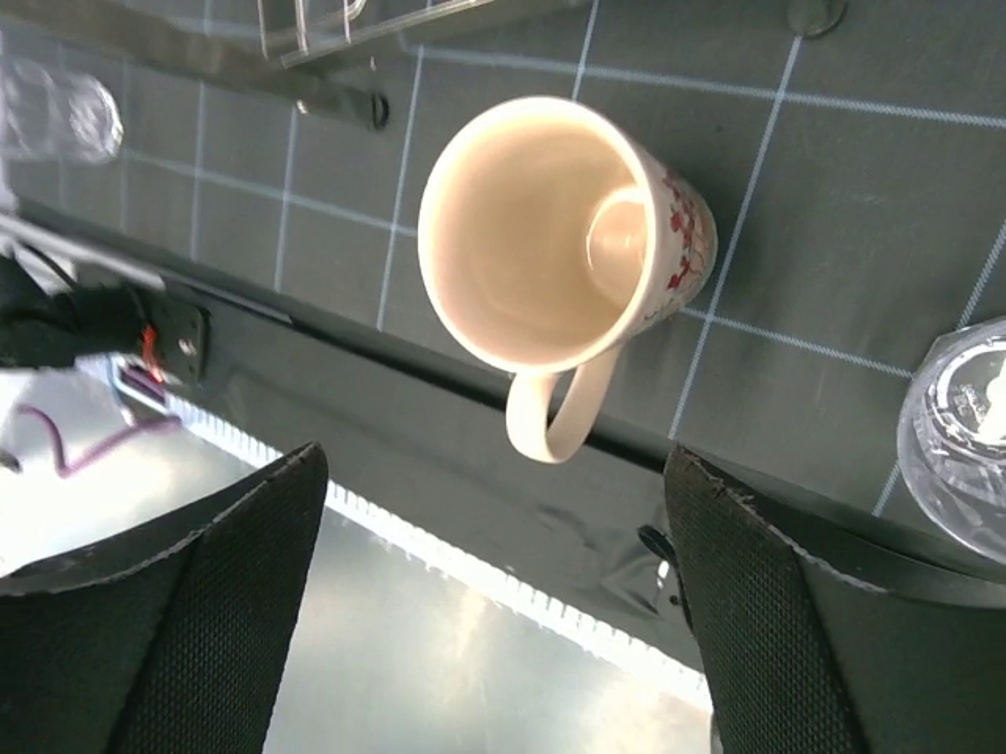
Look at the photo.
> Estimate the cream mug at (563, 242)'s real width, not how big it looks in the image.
9.3 cm
